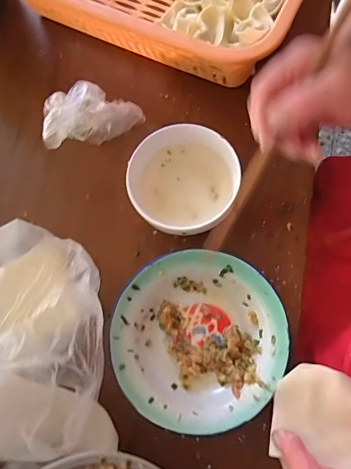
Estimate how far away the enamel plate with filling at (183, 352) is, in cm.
38.8
